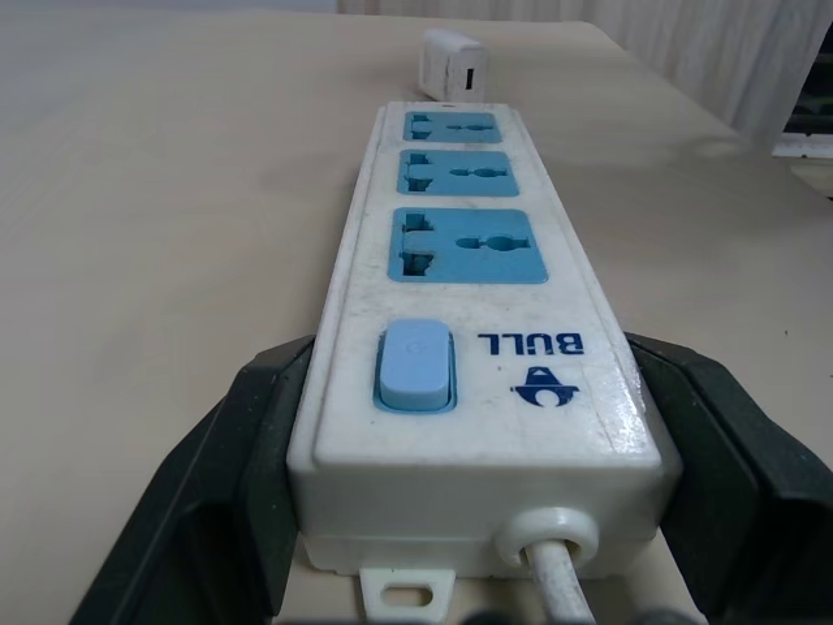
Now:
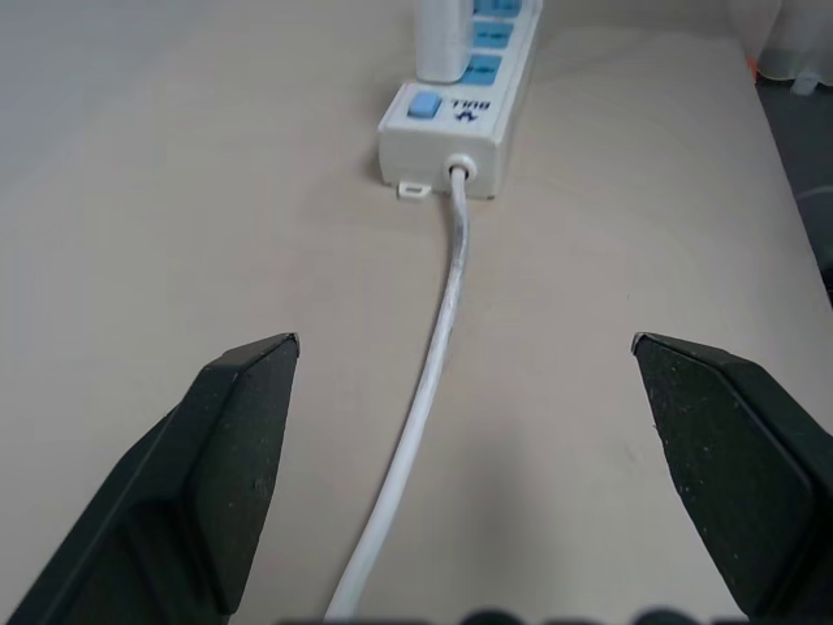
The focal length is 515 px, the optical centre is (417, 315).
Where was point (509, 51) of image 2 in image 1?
[530, 199]
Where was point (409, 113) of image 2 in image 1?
[379, 398]
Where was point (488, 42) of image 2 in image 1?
[480, 185]
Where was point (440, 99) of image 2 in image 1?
[450, 339]
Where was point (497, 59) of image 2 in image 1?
[519, 217]
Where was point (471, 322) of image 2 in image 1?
out of view
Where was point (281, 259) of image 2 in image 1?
out of view
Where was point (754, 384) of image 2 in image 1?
on the gripper
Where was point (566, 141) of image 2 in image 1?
hidden
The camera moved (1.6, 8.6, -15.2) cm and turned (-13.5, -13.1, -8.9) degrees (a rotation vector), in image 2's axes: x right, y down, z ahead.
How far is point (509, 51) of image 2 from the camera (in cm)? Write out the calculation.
Same point in image 1: (530, 199)
Lens distortion: small
With the camera's turn undone = (530, 199) rotated by (13.5, 13.1, 8.9) degrees = (710, 77)
Shift in x = 710 - 509 = 201 px
Pixels from centre = 710 - 417 = 293 px
Depth = (focal length * move right - pixels from centre * move ahead) / shift = (515 * 1.6 - 293 * (-15.2)) / 201 = (824 - (-4453.6)) / 201 = 5277.6 / 201 = 26.3 cm
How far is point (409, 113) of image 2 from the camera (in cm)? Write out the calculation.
Same point in image 1: (379, 398)
Lens distortion: small
With the camera's turn undone = (379, 398) rotated by (13.5, 13.1, 8.9) degrees = (494, 278)
Shift in y = 278 - 113 = 165 px
Pixels from centre = 278 - 315 = -37 px
Depth = (focal length * move down - pixels from centre * move ahead) / shift = (515 * 8.6 - (-37) * (-15.2)) / 165 = (4429 - 562.4) / 165 = 3866.6 / 165 = 23.4 cm
